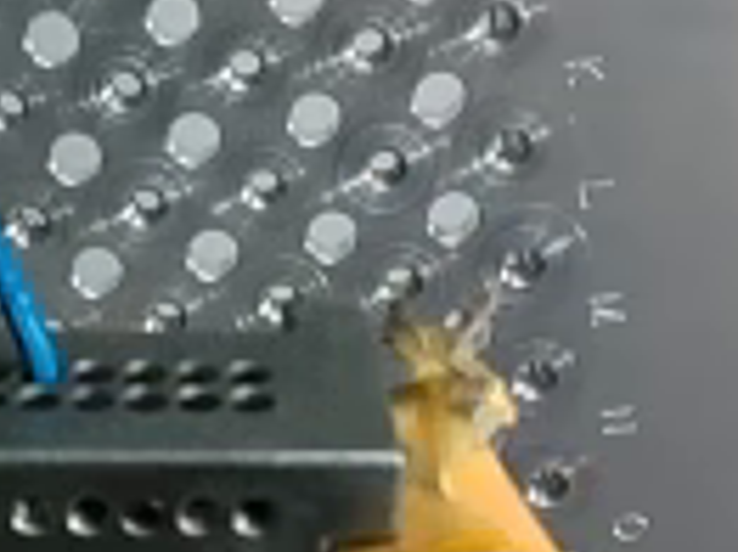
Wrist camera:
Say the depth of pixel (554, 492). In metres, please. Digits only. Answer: 0.327
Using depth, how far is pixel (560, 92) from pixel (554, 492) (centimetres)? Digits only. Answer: 7.5
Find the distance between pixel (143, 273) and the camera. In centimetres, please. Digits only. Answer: 30.2
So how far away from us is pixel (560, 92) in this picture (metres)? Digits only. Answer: 0.306
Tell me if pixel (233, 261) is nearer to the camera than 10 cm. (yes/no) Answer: no
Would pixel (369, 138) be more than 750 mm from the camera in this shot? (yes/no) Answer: no
